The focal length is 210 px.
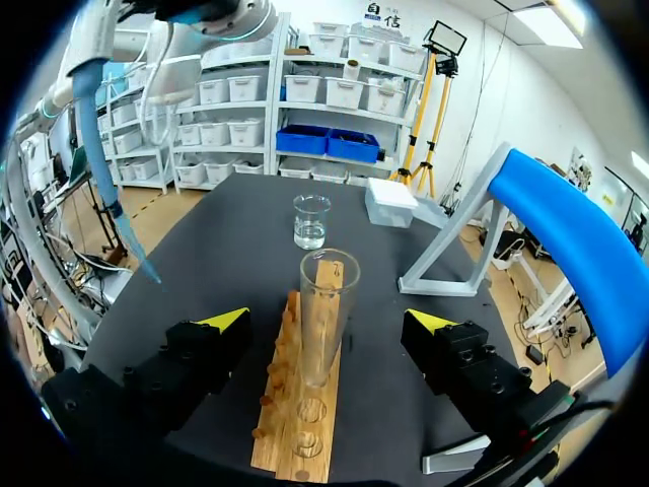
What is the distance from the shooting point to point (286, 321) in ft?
0.830

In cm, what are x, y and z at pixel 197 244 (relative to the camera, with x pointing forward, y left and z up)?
(35.9, 25.5, -1.4)

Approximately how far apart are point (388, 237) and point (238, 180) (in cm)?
47.1

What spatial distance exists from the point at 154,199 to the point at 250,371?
2597mm

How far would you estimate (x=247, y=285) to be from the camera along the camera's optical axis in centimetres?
30.6

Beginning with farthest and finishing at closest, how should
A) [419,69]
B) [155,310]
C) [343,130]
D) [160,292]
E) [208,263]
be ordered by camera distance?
[343,130] > [419,69] > [208,263] > [160,292] > [155,310]

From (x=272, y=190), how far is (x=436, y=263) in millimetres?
453

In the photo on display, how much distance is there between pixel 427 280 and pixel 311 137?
1.527 meters

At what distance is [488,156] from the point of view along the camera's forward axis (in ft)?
6.380

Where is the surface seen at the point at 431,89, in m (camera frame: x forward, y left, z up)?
(1.599, -1.036, 1.480)

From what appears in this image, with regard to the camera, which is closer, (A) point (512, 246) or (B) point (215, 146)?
(A) point (512, 246)

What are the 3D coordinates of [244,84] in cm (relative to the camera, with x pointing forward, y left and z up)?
(135.5, 70.0, 126.7)

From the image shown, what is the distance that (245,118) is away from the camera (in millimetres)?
1934

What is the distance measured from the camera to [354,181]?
6.529 ft

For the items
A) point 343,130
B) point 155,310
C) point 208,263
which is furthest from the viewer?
point 343,130

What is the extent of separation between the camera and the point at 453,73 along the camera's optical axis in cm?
114.2

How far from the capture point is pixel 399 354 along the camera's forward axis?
241mm

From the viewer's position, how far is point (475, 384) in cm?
4.6

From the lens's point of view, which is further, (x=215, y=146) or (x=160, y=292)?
(x=215, y=146)

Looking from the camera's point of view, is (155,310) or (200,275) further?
(200,275)

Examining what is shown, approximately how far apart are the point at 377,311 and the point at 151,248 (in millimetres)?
1811

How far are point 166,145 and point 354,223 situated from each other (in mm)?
2679

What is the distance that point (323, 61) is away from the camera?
122.8cm
